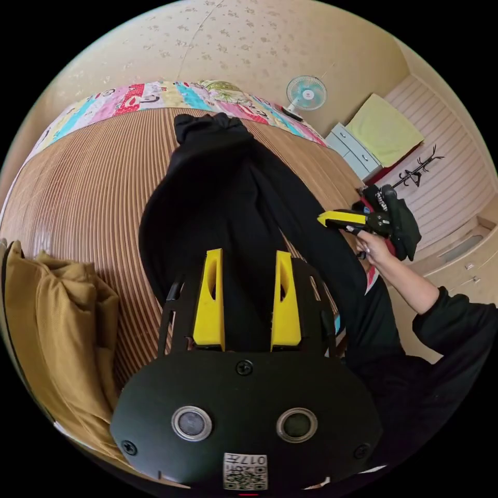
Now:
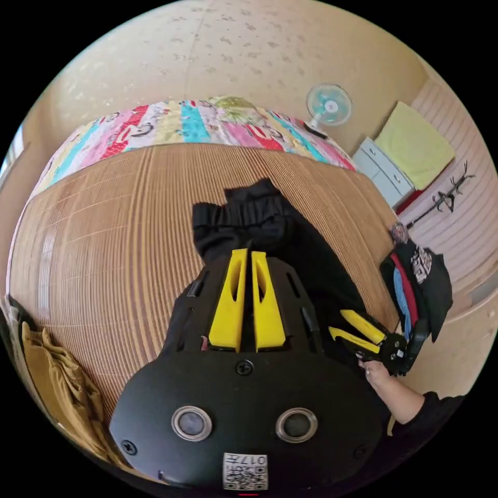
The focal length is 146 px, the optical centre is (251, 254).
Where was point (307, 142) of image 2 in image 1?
[286, 122]
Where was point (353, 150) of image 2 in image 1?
[324, 133]
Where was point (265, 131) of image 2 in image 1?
[252, 110]
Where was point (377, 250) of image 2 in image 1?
[349, 198]
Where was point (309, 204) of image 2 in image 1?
[293, 158]
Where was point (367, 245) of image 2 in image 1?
[339, 192]
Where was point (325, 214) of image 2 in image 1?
[305, 166]
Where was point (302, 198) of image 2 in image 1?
[287, 154]
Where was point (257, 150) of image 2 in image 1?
[248, 121]
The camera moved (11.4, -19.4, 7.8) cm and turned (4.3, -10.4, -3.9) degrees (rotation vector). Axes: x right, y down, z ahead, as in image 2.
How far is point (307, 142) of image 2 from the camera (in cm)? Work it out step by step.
In image 1: (286, 122)
Lens distortion: too large to triangulate
Estimated depth ≈ 74.7 cm
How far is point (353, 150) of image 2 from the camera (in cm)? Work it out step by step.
In image 1: (324, 133)
Lens distortion: too large to triangulate
Estimated depth ≈ 143.9 cm
